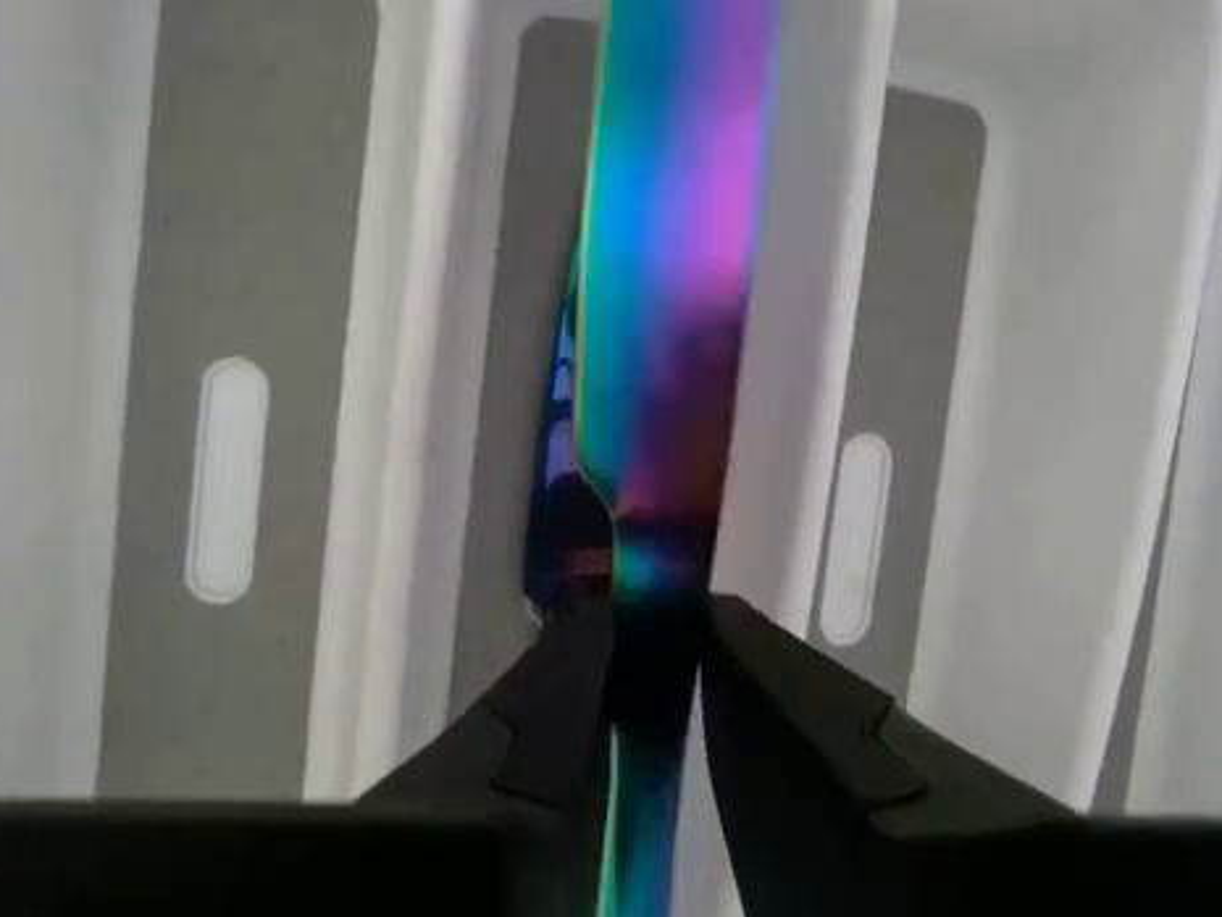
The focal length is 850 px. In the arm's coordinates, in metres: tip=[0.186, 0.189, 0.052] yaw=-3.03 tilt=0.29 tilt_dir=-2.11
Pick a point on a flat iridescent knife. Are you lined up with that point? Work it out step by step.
Flat iridescent knife: at (666, 235)
Spot straight below the gripper: (652, 622)
Error right in the picture ≈ -0.003 m
Error up in the picture ≈ 0.047 m
Picture right, in the arm's axes = (cos(yaw), sin(yaw)) = (cos(-3.03), sin(-3.03)) = (-0.994, -0.111)
Picture up, in the arm's axes = (-sin(yaw), cos(yaw)) = (0.111, -0.994)
Move = error right * picture right + error up * picture up = -0.003 * (-0.994, -0.111) + 0.047 * (0.111, -0.994) = (0.008, -0.046) m
Target = tip + move = (0.186, 0.189) + (0.008, -0.046) = (0.194, 0.143) m
Distance to move = sqrt(0.008^2 + (-0.046)^2) = 0.047 m
Lined up (within 0.02 m)? 0.047 >= 0.02, so no
